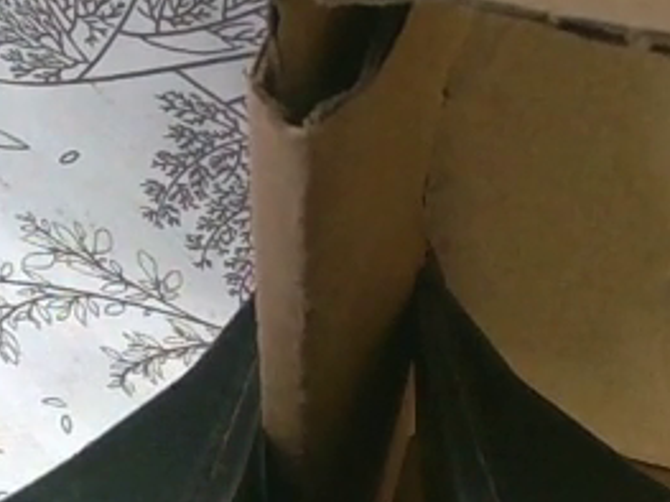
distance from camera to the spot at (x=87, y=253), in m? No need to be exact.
0.17
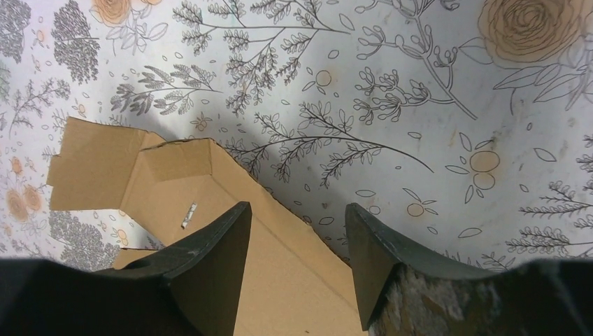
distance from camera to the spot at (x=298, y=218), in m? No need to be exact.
0.18
